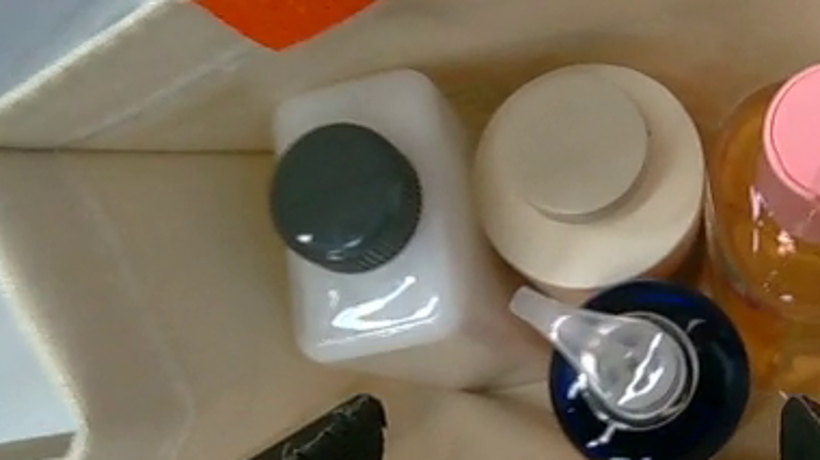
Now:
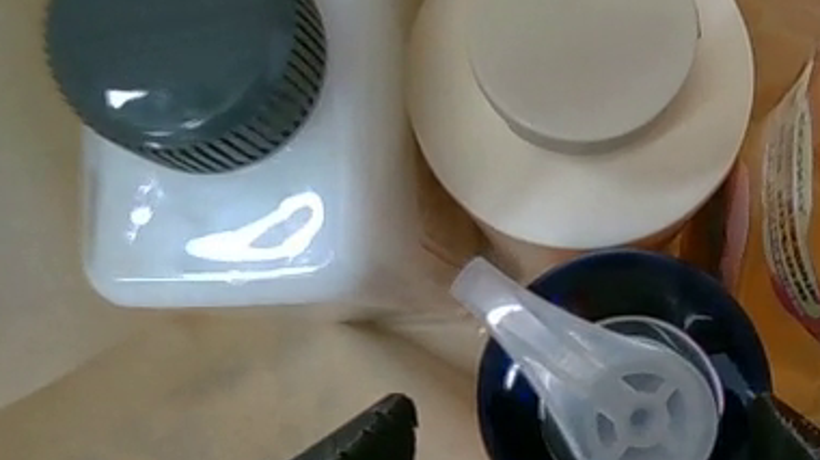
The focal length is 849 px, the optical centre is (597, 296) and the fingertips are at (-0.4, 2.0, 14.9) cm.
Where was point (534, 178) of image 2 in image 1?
[564, 244]
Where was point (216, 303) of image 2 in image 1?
[374, 351]
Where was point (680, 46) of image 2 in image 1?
[636, 141]
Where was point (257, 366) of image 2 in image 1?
[408, 431]
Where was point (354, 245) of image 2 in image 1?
[454, 302]
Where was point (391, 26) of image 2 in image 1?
[459, 167]
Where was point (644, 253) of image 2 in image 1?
[646, 279]
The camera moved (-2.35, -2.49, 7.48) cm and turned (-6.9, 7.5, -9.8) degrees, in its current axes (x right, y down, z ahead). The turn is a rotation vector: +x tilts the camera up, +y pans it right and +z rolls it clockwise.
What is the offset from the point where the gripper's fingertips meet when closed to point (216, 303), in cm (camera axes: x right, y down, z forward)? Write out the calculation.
Same point in image 1: (374, 351)
Lens distortion: small
With the camera's turn undone = (374, 351) rotated by (6.9, -7.5, 9.8) degrees = (252, 199)
Shift in y = 199 - 303 = -104 px
Pixels from centre = 199 - 296 = -97 px
Depth = (focal length * move down - pixels from centre * move ahead) / shift = (849 * (-2.49) - (-97) * 7.48) / (-104) = (-2114.01 - (-725.56)) / (-104) = -1388.45 / (-104) = 13.4 cm
Right of the camera = (x - centre x) * depth / focal length = (216 - 597) * 13.4 / 849 = -6.0 cm
Down from the camera = (y - centre y) * depth / focal length = (303 - 296) * 13.4 / 849 = 0.1 cm
Offset = (right, down, depth) - fingertips = (-6.0, 0.1, 13.4) - (-0.4, 2.0, 14.9) = (-5.6, -1.9, -1.5) cm
Between the fingers? no
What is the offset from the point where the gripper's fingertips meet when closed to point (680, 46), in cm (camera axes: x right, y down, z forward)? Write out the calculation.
Same point in image 1: (636, 141)
Lens distortion: small
With the camera's turn undone = (636, 141) rotated by (6.9, -7.5, 9.8) degrees = (560, 32)
Shift in x = 560 - 680 = -120 px
Pixels from centre = 560 - 597 = -37 px
Depth = (focal length * move right - pixels from centre * move ahead) / shift = (849 * (-2.35) - (-37) * 7.48) / (-120) = (-1995.15 - (-276.76)) / (-120) = -1718.39 / (-120) = 14.3 cm
Right of the camera = (x - centre x) * depth / focal length = (680 - 597) * 14.3 / 849 = 1.4 cm
Down from the camera = (y - centre y) * depth / focal length = (46 - 296) * 14.3 / 849 = -4.2 cm
Offset = (right, down, depth) - fingertips = (1.4, -4.2, 14.3) - (-0.4, 2.0, 14.9) = (1.8, -6.2, -0.6) cm
Between the fingers? no
